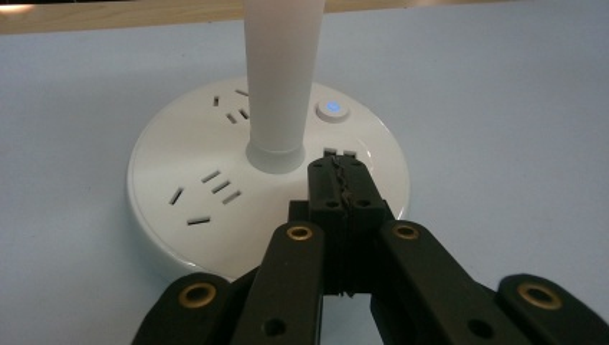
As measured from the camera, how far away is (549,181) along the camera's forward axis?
0.592ft

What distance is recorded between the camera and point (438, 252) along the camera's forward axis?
6.6 cm

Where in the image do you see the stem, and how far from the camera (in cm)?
[282, 79], 9.0 cm

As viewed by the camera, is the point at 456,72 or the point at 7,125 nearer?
the point at 7,125

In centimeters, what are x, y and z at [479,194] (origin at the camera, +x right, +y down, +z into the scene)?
(9.4, 1.2, 16.8)

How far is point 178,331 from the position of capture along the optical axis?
0.049 m

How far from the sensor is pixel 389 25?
0.947ft

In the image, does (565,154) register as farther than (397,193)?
Yes

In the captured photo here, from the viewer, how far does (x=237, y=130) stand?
0.139 m

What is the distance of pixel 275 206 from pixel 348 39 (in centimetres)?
19.9

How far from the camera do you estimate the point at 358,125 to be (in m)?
0.149

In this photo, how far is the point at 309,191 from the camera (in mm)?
87

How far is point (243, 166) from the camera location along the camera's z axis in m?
0.126

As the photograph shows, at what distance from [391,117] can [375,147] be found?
7.0 cm

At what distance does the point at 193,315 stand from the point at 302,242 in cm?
2.6

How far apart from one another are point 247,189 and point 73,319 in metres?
0.077

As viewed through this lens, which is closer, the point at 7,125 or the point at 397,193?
the point at 397,193

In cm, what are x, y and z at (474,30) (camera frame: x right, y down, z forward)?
(16.5, -13.8, 30.1)
